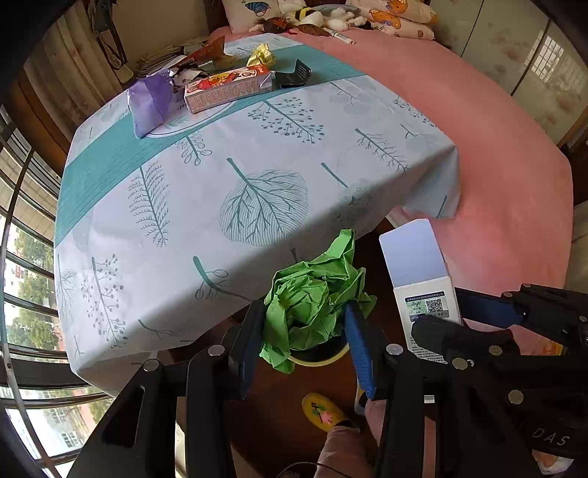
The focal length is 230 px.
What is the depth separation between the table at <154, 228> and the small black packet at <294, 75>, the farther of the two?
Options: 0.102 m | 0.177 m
0.102 m
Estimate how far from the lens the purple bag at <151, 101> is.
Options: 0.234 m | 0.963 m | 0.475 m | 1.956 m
0.234 m
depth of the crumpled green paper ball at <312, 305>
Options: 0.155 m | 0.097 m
0.097 m
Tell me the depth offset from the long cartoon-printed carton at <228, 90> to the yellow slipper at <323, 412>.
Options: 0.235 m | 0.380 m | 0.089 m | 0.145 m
0.380 m
